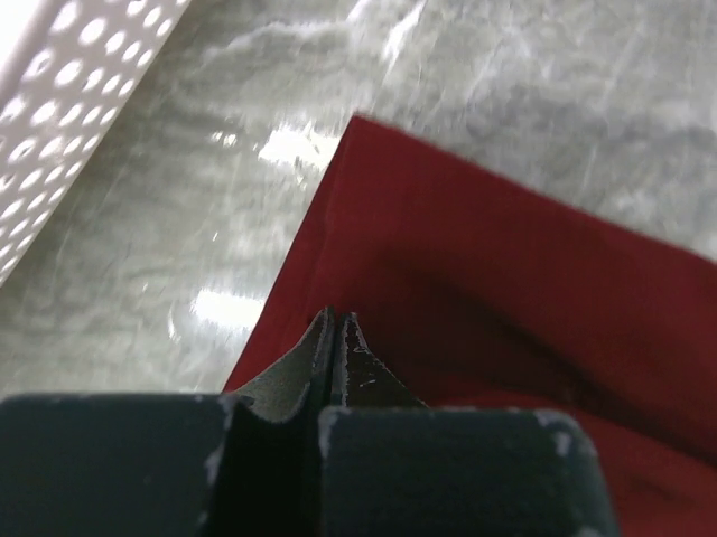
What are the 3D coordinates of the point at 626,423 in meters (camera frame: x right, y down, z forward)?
(0.105, 0.059, 0.169)

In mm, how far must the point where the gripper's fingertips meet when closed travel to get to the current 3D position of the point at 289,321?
31

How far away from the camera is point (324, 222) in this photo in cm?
16.2

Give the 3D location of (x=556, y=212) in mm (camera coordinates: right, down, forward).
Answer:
(70, -21, 154)

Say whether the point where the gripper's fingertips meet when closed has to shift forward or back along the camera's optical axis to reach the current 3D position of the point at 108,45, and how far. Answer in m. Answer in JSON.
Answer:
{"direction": "back", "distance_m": 0.040}

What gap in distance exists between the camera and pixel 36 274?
17.6 centimetres

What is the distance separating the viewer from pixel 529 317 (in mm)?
161

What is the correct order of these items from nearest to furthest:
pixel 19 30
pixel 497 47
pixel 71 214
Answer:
1. pixel 19 30
2. pixel 497 47
3. pixel 71 214

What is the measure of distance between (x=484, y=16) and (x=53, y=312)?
19.9cm

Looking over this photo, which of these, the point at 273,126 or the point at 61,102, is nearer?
the point at 61,102

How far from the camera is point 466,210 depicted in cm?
15.5

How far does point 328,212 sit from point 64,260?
0.109m

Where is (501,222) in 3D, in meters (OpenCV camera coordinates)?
(0.051, -0.018, 0.155)

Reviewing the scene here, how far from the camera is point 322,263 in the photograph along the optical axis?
0.164 meters

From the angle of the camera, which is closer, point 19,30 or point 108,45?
point 19,30

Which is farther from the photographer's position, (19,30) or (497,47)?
(497,47)

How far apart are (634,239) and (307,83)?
128 millimetres

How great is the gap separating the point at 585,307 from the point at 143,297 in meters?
0.169

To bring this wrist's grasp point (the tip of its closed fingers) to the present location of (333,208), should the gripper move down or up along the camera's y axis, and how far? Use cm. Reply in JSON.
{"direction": "up", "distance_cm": 4.0}

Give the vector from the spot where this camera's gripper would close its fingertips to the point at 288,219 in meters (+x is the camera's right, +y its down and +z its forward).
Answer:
(-0.020, -0.037, 0.014)

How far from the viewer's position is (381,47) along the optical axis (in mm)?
147

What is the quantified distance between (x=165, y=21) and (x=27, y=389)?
0.539 ft

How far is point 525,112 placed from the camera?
0.487 feet

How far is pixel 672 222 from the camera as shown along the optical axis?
0.504 feet

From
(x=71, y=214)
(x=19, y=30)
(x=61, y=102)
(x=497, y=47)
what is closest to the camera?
(x=19, y=30)

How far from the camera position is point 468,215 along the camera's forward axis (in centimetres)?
15.5

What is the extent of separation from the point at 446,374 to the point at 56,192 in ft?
0.504
